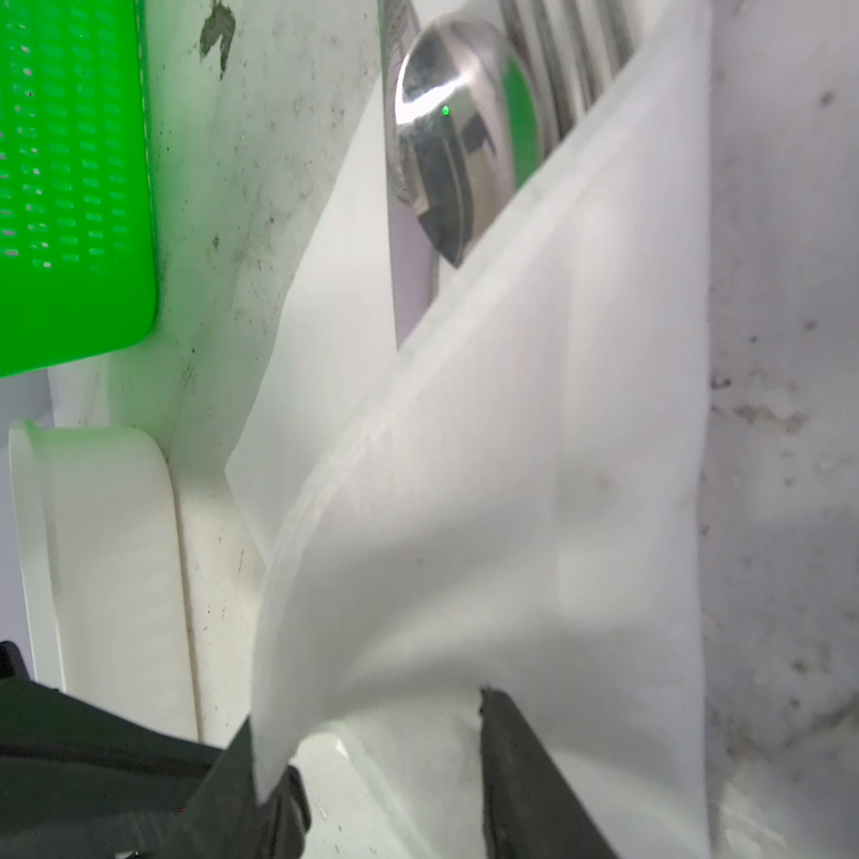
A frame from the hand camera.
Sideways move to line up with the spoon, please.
Right 0.021 meters
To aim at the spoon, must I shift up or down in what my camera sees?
Up
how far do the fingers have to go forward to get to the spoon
Around 0.055 meters
